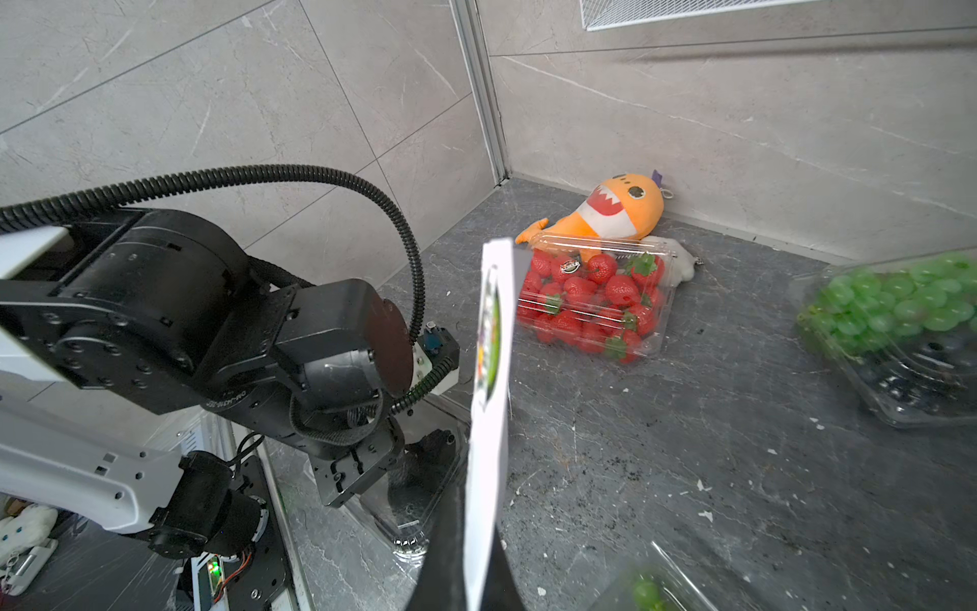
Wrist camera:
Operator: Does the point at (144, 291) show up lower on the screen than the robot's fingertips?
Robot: no
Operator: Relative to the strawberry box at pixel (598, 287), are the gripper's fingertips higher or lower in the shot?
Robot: lower
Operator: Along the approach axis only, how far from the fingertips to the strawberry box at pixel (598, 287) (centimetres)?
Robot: 35.9 centimetres
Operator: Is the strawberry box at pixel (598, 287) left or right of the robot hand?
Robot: right
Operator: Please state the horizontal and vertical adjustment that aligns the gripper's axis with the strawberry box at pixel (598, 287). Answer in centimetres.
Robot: right by 16.8 centimetres, then down by 9.5 centimetres
